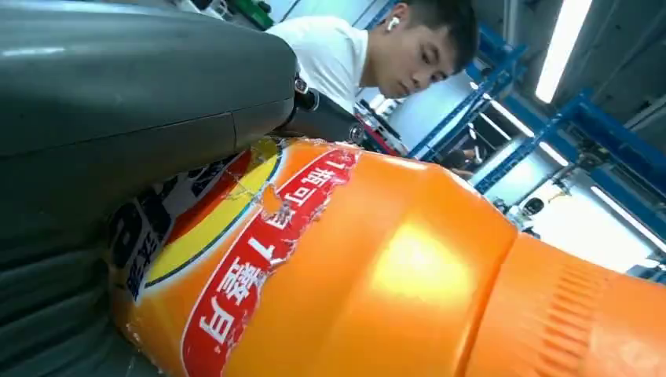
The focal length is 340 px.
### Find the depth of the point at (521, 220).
144 inches

